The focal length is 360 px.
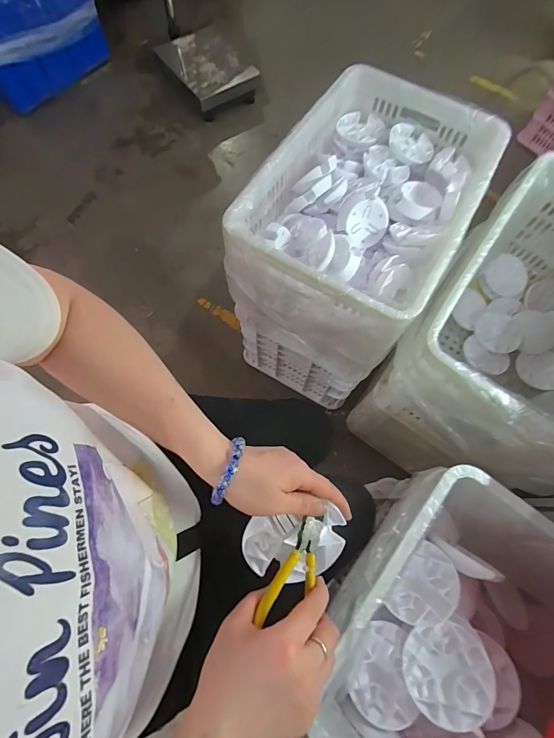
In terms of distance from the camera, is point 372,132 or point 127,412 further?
point 372,132

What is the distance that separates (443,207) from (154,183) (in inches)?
47.34

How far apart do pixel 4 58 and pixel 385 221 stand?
5.175 ft

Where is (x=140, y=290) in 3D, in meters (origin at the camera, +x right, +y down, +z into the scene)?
(-0.529, -0.305, 1.404)

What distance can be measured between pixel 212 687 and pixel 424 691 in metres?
0.335

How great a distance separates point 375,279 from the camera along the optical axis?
646 millimetres

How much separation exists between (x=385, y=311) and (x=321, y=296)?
0.120 metres

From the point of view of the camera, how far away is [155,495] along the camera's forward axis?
1.111ft

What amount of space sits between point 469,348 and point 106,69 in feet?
6.401

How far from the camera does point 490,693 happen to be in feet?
1.444

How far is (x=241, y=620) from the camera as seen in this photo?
0.986 ft

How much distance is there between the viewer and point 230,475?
31.7cm

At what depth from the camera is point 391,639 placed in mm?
499

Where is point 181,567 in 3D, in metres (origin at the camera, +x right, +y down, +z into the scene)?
(-0.094, 0.196, 0.356)

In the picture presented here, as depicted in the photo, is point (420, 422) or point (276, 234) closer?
point (276, 234)

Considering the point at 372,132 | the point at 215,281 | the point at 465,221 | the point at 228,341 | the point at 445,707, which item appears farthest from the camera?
the point at 215,281

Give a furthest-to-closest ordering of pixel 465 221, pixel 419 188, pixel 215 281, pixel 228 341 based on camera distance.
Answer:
pixel 215 281
pixel 228 341
pixel 419 188
pixel 465 221

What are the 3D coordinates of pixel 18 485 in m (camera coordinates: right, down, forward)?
(-0.129, 0.058, 0.181)

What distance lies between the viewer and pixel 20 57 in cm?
135.2

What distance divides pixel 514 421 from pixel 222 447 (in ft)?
1.399

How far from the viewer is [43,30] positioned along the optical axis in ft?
4.647

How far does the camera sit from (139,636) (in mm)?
232

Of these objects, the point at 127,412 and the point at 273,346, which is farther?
the point at 273,346
